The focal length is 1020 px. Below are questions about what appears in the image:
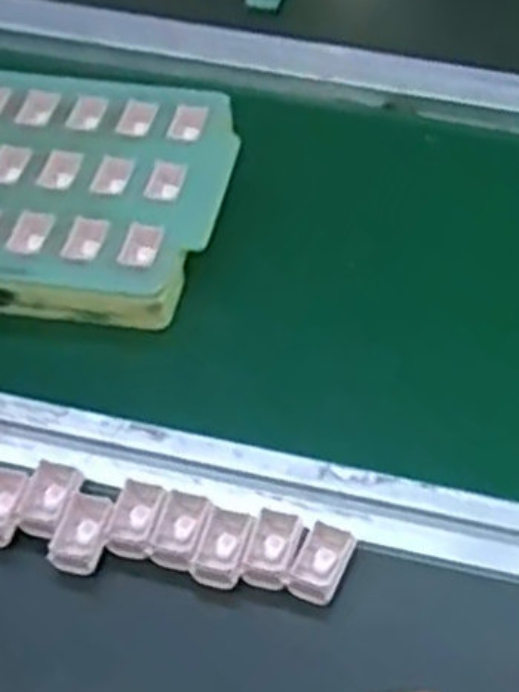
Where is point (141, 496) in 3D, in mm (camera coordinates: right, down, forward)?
(-55, 71, 476)

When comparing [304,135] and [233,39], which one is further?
[233,39]

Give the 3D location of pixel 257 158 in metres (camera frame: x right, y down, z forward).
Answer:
(0.000, -0.112, 0.628)

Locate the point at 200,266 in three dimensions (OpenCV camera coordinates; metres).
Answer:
(-0.033, -0.045, 0.600)

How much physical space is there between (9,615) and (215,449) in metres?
0.125

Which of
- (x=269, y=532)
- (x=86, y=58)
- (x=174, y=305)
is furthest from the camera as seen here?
(x=86, y=58)

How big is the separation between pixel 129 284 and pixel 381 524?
0.198m

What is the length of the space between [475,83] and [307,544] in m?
0.394

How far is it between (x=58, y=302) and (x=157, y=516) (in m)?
0.162

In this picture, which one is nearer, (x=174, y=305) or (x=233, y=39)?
(x=174, y=305)

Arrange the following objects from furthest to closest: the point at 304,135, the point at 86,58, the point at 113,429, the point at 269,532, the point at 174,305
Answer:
the point at 86,58, the point at 304,135, the point at 174,305, the point at 113,429, the point at 269,532

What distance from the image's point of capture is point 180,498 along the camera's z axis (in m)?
0.473

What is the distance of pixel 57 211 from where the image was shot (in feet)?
1.984

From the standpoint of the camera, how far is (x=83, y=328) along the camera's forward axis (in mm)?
600

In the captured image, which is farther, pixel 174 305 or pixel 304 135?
pixel 304 135

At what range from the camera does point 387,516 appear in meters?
0.474

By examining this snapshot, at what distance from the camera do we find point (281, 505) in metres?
0.472

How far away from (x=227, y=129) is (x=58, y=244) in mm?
135

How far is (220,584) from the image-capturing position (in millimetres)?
455

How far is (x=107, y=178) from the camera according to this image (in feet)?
2.054

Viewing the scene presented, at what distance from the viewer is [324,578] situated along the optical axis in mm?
447

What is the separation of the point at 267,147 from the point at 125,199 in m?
0.092

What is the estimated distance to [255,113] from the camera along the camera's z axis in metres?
0.649
